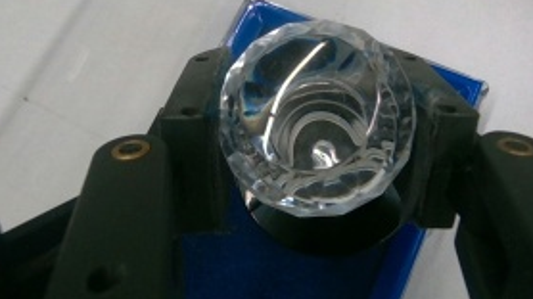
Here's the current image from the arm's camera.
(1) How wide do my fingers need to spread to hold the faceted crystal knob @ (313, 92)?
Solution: 1.6 inches
